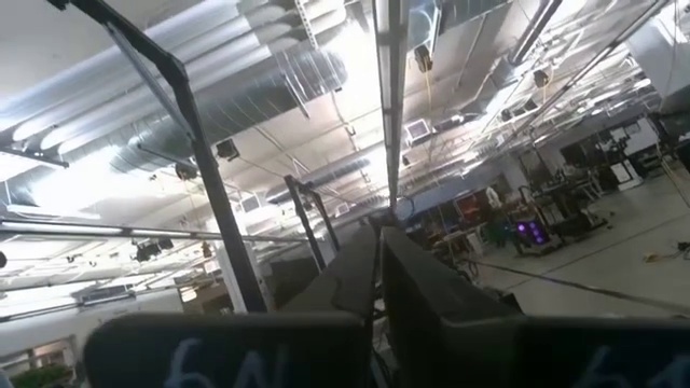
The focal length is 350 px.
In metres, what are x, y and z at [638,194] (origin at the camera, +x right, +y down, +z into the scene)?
(3.696, 0.000, 4.364)

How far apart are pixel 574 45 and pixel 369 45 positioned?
2580mm

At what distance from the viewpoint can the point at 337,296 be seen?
2.62 inches

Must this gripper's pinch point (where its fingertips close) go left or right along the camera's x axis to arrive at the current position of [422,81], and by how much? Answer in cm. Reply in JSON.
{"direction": "right", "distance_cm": 72.1}

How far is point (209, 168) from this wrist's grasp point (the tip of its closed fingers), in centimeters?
84.6

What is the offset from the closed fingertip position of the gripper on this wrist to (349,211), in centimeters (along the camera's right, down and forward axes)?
(6.0, 20.2, 440.1)

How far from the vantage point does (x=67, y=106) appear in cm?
188.1

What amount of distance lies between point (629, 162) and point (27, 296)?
6808 millimetres

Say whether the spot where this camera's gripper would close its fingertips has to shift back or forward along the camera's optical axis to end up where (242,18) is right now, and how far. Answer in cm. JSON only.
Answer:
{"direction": "forward", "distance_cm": 160.5}

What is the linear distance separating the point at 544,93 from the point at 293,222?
340.5 cm

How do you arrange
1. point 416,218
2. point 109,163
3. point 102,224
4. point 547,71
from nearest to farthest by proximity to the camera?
1. point 109,163
2. point 102,224
3. point 547,71
4. point 416,218

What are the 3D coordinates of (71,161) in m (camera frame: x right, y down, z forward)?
(-1.741, -0.213, 2.221)

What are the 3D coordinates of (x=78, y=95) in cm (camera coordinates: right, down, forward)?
(-140.3, -52.3, 183.4)

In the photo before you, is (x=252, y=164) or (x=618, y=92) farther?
(x=618, y=92)

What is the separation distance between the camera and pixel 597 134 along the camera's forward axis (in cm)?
442.3

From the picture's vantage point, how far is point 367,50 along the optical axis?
227.9 centimetres

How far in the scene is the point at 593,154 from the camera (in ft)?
14.404

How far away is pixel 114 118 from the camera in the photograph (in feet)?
6.804

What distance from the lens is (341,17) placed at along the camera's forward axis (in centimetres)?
191.8

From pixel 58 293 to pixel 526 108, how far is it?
229.83 inches

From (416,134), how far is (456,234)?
1.385 meters

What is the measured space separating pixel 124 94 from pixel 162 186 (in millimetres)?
1103

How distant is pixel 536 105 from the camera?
15.014 feet

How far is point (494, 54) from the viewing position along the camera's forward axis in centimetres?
338.0

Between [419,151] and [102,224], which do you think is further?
[419,151]

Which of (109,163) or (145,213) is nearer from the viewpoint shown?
(109,163)

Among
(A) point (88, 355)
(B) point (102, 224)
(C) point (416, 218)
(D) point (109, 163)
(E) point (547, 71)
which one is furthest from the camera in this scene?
(C) point (416, 218)
